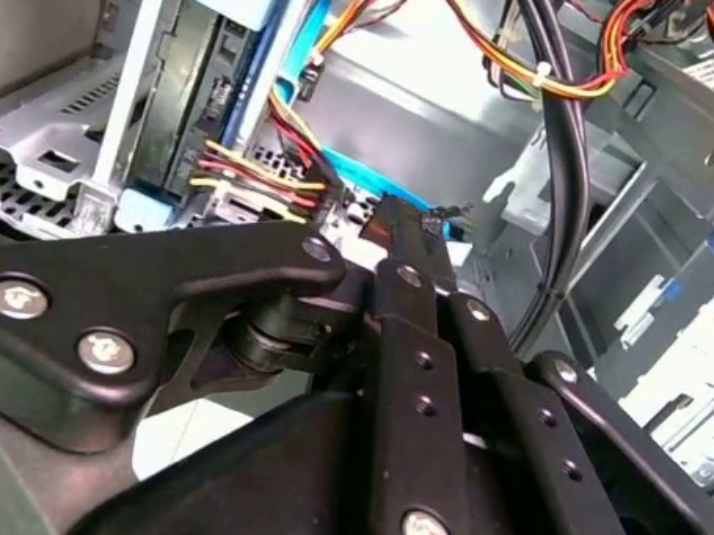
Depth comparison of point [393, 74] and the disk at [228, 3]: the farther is point [393, 74].
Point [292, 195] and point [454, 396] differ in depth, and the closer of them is point [454, 396].
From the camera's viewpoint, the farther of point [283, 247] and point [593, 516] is point [283, 247].
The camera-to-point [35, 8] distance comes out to 24.1 centimetres.
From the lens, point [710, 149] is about 21.9 centimetres away.
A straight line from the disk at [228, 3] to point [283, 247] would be 10.1 centimetres long.
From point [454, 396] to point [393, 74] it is 28.2 centimetres.
